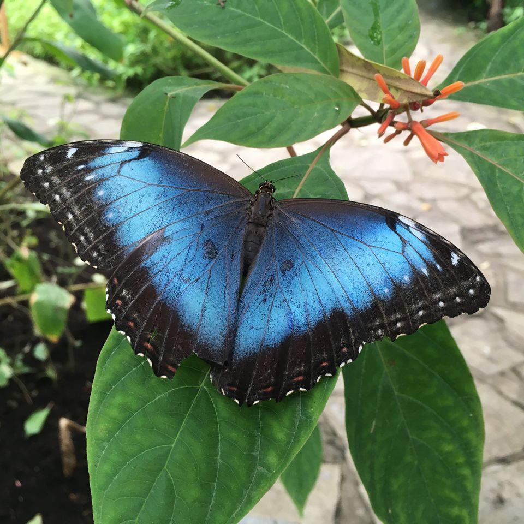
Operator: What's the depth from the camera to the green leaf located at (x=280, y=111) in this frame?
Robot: 20.3 cm
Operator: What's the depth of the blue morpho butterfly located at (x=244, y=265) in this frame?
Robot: 23.3 cm
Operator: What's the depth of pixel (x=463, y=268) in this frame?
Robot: 20.6 cm
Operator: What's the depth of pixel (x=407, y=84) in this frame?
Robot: 20.0 cm
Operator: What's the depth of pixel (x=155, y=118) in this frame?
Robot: 23.9 cm
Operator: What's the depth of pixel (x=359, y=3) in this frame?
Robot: 22.3 cm
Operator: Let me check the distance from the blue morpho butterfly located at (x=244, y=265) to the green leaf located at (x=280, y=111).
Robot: 5.0 cm
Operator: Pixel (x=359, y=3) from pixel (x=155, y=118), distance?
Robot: 6.8 cm
